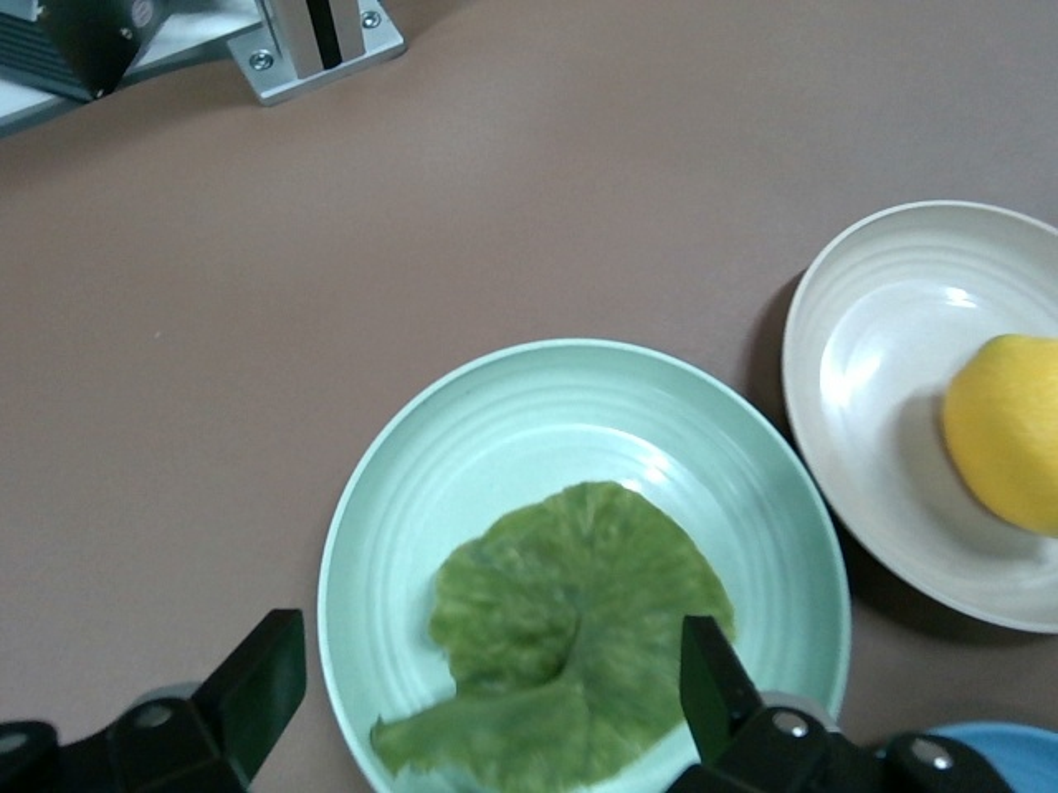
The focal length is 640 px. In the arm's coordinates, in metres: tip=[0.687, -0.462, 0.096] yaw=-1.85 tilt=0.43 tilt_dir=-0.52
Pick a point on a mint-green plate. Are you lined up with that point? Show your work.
Mint-green plate: pixel (534, 420)
Going straight down, the gripper lands at: (485, 638)
Gap right in the picture ≈ 0.021 m
Gap up in the picture ≈ 0.087 m
Picture right, in the arm's axes = (cos(yaw), sin(yaw)) = (cos(-1.85), sin(-1.85)) = (-0.276, -0.961)
Picture up, in the arm's axes = (-sin(yaw), cos(yaw)) = (0.961, -0.276)
Move = gap right × picture right + gap up × picture up = 0.021 × (-0.276, -0.961) + 0.087 × (0.961, -0.276) = (0.078, -0.044) m
Goal = tip + move = (0.687, -0.462) + (0.078, -0.044) = (0.765, -0.506) m
Length of the move = √(0.078² + (-0.044)²) = 0.090 m
Lined up (within 0.02 m)? 0.090 ≥ 0.02, so no
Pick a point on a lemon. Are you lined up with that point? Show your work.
Lemon: pixel (1000, 400)
Going straight down, the gripper lands at: (485, 638)
Gap right in the picture ≈ 0.202 m
Gap up in the picture ≈ 0.084 m
Picture right, in the arm's axes = (cos(yaw), sin(yaw)) = (cos(-1.85), sin(-1.85)) = (-0.276, -0.961)
Picture up, in the arm's axes = (-sin(yaw), cos(yaw)) = (0.961, -0.276)
Move = gap right × picture right + gap up × picture up = 0.202 × (-0.276, -0.961) + 0.084 × (0.961, -0.276) = (0.025, -0.217) m
Goal = tip + move = (0.687, -0.462) + (0.025, -0.217) = (0.712, -0.679) m
Length of the move = √(0.025² + (-0.217)²) = 0.218 m
Lined up (within 0.02 m)? 0.218 ≥ 0.02, so no
